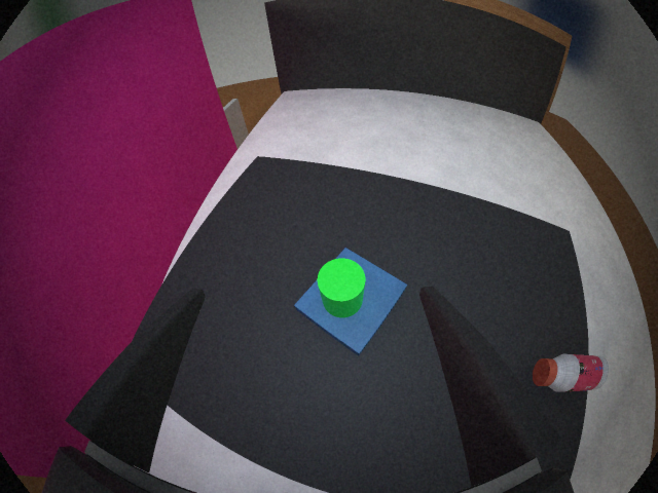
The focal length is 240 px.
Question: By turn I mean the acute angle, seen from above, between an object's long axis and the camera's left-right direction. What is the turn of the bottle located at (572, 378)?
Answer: about 18°

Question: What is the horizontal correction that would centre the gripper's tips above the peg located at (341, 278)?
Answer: about 49 mm

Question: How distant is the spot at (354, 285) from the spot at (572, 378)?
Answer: about 258 mm

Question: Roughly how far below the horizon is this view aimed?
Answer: about 55°

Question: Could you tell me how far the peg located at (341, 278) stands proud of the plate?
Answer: about 45 mm

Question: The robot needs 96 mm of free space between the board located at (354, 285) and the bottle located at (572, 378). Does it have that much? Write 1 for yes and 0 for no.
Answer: 1

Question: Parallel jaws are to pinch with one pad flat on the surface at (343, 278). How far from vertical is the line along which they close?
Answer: about 0°

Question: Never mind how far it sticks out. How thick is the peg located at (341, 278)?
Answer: about 40 mm

